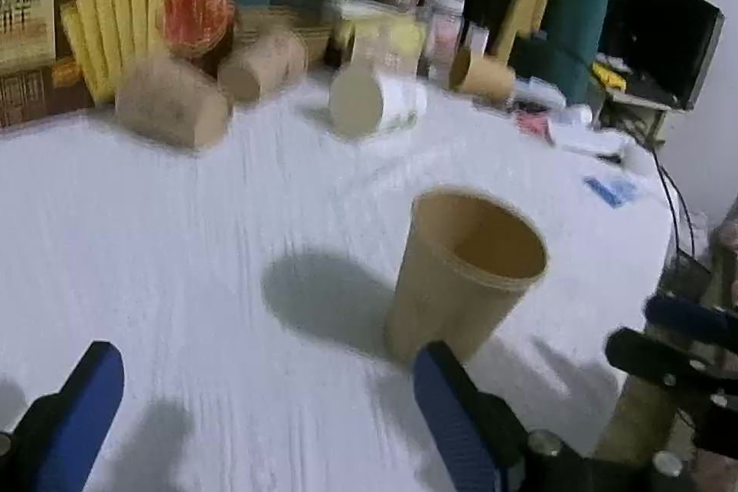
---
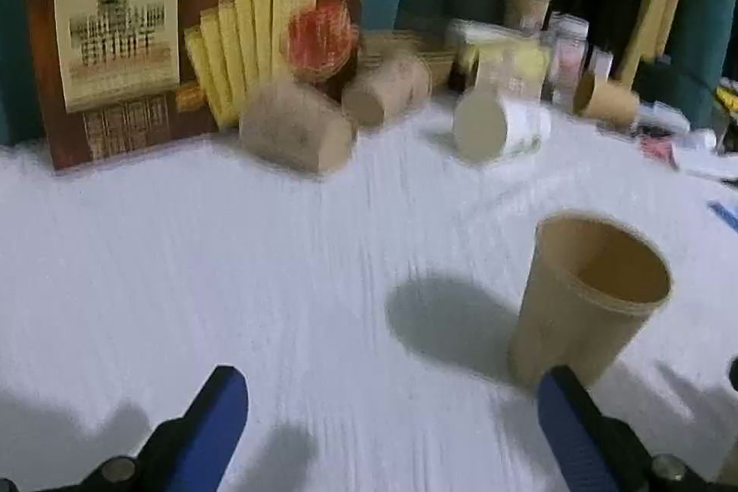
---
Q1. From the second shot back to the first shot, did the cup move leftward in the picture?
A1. Yes

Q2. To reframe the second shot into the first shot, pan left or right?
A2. Right

